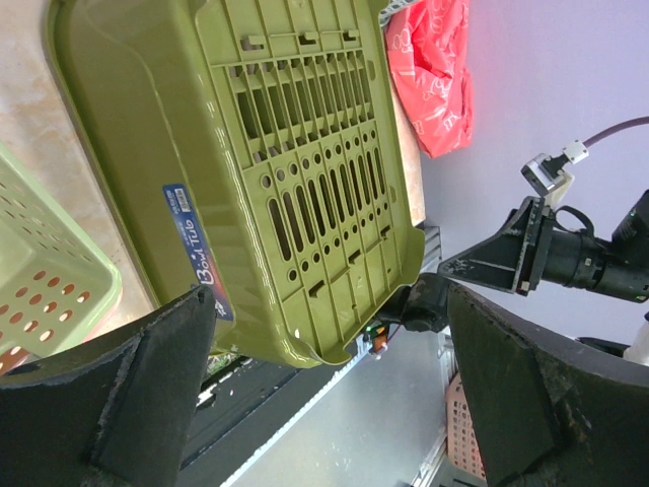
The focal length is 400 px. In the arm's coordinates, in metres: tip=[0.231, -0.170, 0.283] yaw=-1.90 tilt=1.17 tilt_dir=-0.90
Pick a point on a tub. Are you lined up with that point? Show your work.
Tub: at (254, 152)
Going straight down, the gripper lands at: (125, 277)
Error right in the picture ≈ 0.060 m
Error up in the picture ≈ 0.084 m
Picture right, in the arm's axes = (cos(yaw), sin(yaw)) = (cos(-1.90), sin(-1.90)) = (-0.323, -0.946)
Picture up, in the arm's axes = (-sin(yaw), cos(yaw)) = (0.946, -0.323)
Move = error right × picture right + error up × picture up = 0.060 × (-0.323, -0.946) + 0.084 × (0.946, -0.323) = (0.060, -0.084) m
New position = tip + move = (0.231, -0.170) + (0.060, -0.084) = (0.291, -0.254) m
Distance to move = √(0.060² + (-0.084)²) = 0.103 m
Lined up (within 0.02 m)? 0.103 ≥ 0.02, so no
